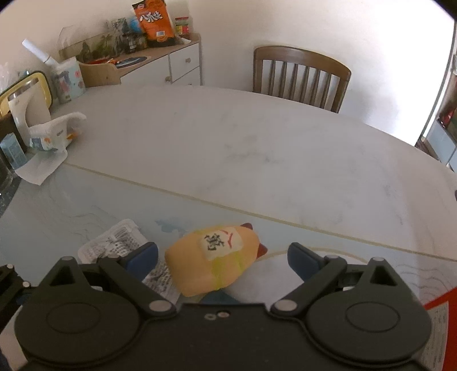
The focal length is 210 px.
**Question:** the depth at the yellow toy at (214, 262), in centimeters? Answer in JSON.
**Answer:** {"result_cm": 13.7}

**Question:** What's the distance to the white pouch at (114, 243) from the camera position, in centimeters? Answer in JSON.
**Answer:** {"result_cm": 17.4}

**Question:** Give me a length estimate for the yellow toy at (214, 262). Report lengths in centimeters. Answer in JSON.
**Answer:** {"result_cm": 7.2}

